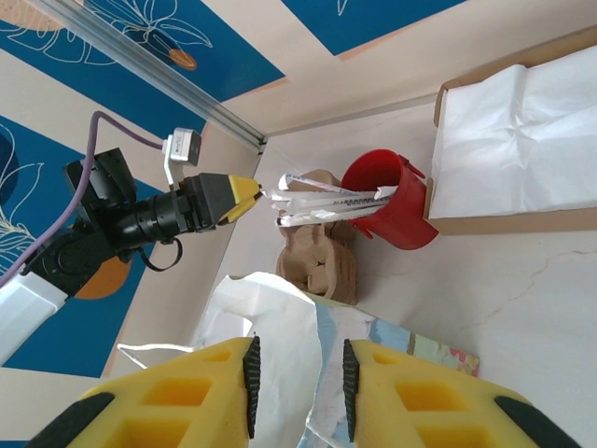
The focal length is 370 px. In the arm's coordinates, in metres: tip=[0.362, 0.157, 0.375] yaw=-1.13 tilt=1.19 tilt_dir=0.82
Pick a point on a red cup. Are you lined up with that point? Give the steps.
Red cup: pixel (398, 223)
Going straight down, the gripper lands at: (581, 430)
Offset right in the image ≈ -0.099 m
Offset up in the image ≈ 0.219 m
Image right, in the arm's axes = (cos(yaw), sin(yaw)) = (cos(-1.13), sin(-1.13)) = (0.427, -0.904)
Image up, in the arm's axes = (-sin(yaw), cos(yaw)) = (0.904, 0.427)
Move = offset right × image right + offset up × image up = -0.099 × (0.427, -0.904) + 0.219 × (0.904, 0.427) = (0.156, 0.183) m
Target = tip + move = (0.362, 0.157) + (0.156, 0.183) = (0.518, 0.340) m
Length of the move = √(0.156² + 0.183²) = 0.240 m
Lined up (within 0.02 m)? 0.240 ≥ 0.02, so no
